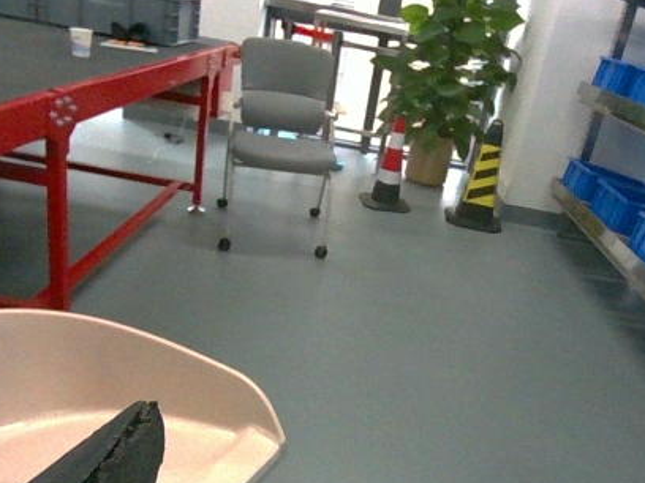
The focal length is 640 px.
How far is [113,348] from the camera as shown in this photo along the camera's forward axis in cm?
34.0

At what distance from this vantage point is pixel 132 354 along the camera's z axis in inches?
13.36

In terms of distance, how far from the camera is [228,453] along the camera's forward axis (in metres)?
0.300

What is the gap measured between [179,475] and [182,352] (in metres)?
0.067

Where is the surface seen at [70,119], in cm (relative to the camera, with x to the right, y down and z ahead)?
(-67.0, -32.5, 174.7)

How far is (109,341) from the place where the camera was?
34.1cm

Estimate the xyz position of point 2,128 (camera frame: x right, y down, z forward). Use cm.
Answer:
(-70.7, -24.9, 145.7)

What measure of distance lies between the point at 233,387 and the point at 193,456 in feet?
0.131

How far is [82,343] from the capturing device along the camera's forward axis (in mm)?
339

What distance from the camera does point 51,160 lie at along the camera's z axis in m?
1.735

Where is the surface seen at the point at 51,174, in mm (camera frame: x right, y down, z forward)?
(-723, -178, 1748)

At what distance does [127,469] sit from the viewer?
0.085 metres

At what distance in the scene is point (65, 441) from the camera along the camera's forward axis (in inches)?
12.45

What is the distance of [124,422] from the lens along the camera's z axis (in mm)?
90
